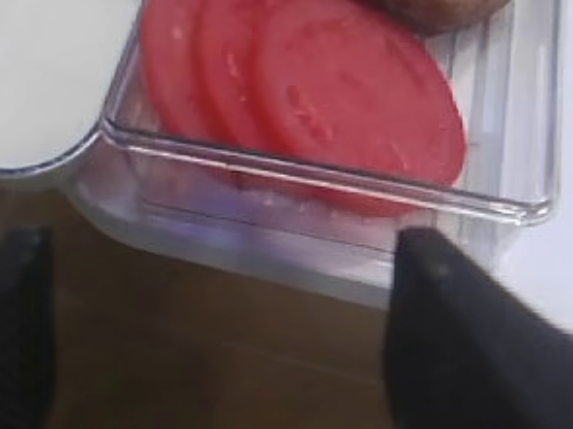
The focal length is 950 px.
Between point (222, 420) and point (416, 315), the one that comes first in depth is point (416, 315).
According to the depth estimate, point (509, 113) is 34.1 centimetres from the camera.
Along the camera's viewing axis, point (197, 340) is 119.9 centimetres out.
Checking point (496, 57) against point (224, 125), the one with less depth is point (224, 125).
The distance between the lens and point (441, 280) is 10.2 centimetres.
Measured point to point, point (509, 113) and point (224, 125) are 11.6 centimetres apart.
